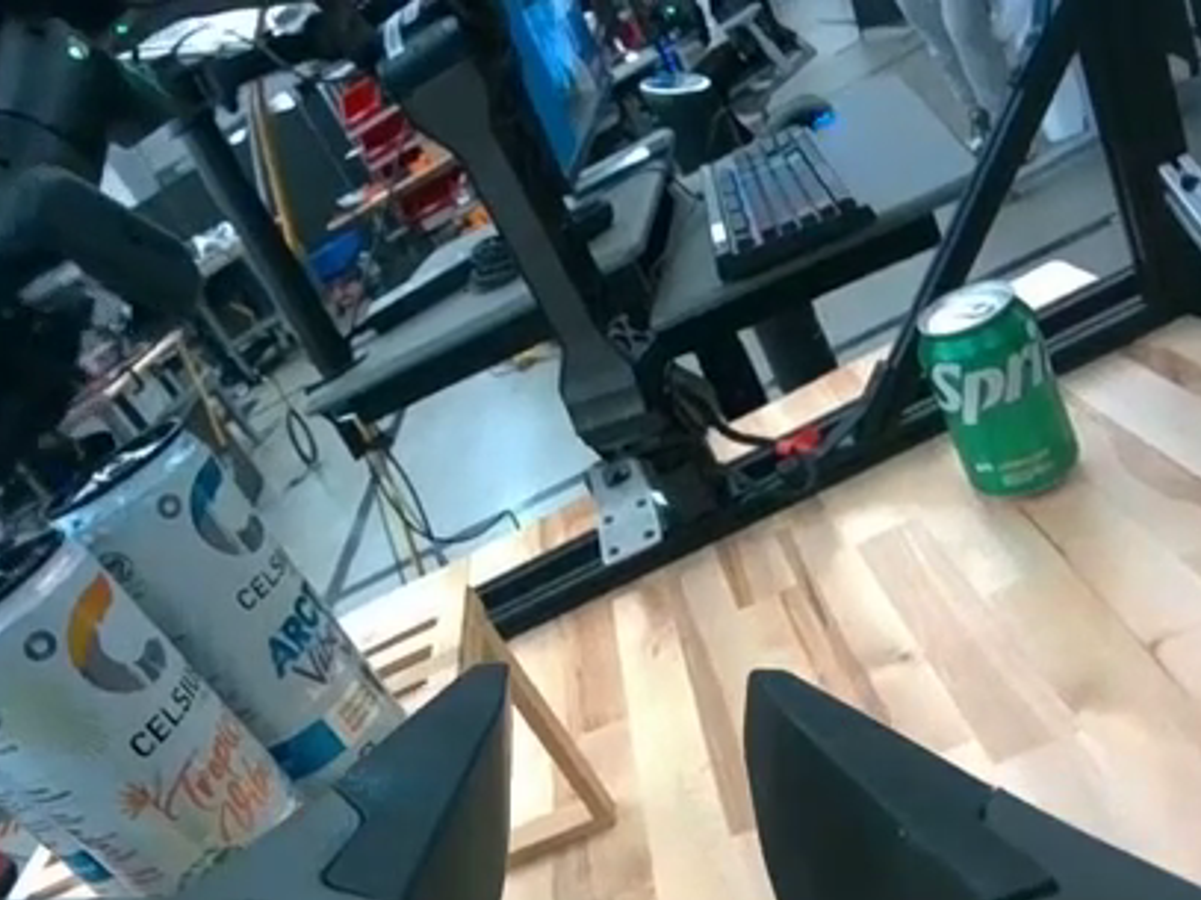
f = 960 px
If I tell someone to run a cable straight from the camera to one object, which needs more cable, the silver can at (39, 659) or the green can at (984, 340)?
the green can
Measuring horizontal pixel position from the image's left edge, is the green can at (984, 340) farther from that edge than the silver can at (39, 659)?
yes
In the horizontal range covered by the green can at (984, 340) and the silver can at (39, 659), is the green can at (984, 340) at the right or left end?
right
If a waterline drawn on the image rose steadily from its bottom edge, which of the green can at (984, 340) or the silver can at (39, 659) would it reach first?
the silver can
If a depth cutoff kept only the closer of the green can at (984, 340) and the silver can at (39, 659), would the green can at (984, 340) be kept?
no
